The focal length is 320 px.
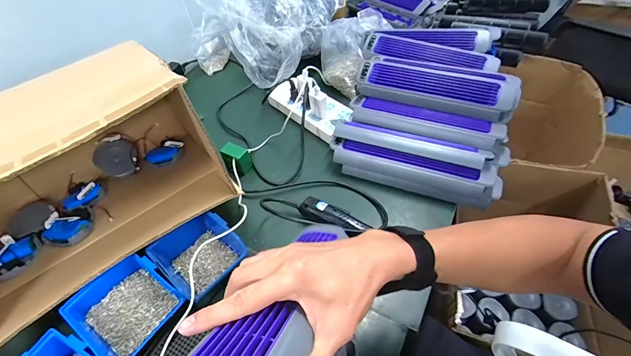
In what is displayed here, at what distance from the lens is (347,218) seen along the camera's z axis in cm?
54.3

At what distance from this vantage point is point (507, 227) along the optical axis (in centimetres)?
34.5

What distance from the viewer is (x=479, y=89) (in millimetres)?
627

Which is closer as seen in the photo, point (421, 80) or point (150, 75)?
point (150, 75)

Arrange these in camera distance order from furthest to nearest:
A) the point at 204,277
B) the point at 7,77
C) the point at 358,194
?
the point at 7,77 > the point at 358,194 > the point at 204,277

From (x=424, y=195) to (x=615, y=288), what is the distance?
33.4cm

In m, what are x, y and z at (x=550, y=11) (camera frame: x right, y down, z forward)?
(0.983, -0.693, 1.330)

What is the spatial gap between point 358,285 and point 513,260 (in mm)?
175

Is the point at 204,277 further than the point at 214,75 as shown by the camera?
No

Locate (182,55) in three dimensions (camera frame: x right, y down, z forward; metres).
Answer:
(-0.369, -0.340, 0.886)

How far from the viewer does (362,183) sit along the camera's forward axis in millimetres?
626

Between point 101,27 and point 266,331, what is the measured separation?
839 millimetres

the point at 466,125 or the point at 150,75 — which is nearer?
the point at 150,75

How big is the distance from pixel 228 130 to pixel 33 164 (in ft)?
1.419

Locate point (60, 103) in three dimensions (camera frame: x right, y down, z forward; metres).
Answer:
(-0.353, -0.104, 0.442)

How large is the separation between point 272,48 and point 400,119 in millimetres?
403

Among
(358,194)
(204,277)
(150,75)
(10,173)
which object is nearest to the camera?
(10,173)

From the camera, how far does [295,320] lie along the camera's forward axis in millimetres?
252

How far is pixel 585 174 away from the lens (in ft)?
2.941

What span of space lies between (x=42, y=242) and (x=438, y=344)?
29.35 inches

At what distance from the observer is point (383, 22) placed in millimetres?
904

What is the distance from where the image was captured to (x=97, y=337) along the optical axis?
0.451 metres

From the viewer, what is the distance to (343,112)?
740mm
